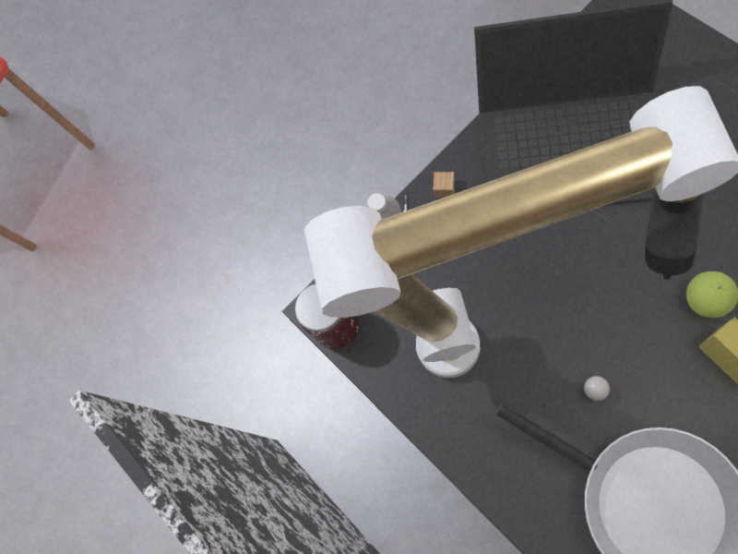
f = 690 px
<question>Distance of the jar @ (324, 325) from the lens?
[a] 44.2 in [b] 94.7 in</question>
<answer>[a] 44.2 in</answer>
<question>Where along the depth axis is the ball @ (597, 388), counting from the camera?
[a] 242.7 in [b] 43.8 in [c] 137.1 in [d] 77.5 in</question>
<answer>[b] 43.8 in</answer>
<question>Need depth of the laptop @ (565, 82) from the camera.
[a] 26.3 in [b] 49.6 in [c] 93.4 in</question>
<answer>[b] 49.6 in</answer>
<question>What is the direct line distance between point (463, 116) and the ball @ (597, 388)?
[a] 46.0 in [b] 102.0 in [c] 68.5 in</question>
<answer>[a] 46.0 in</answer>
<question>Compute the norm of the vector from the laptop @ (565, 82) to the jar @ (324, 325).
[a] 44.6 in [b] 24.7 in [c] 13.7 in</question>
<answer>[b] 24.7 in</answer>
